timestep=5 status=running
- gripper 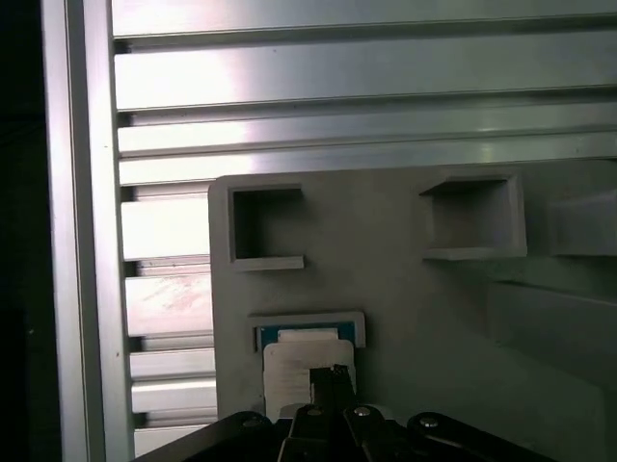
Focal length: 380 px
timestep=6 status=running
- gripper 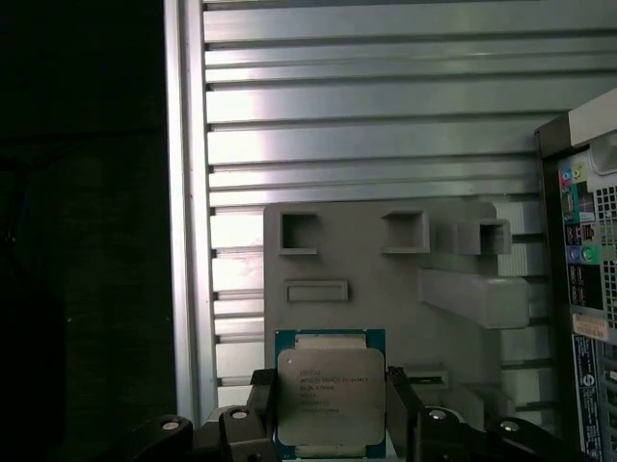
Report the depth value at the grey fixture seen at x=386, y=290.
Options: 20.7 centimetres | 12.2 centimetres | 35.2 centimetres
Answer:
35.2 centimetres
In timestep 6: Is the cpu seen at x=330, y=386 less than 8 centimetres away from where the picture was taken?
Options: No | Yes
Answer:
No
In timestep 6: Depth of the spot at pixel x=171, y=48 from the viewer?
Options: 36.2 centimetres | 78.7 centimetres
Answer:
36.2 centimetres
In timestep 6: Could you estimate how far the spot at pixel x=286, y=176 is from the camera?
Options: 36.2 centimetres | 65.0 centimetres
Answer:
36.2 centimetres
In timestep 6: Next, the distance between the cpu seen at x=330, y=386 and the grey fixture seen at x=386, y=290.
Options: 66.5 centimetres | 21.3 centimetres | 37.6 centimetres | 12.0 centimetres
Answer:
21.3 centimetres
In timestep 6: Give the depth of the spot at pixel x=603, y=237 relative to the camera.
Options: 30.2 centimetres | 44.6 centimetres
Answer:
30.2 centimetres
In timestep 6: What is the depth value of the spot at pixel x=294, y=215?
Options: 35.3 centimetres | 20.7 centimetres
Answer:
35.3 centimetres
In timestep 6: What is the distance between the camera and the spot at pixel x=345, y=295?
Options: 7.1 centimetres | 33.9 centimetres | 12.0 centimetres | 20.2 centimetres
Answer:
33.9 centimetres
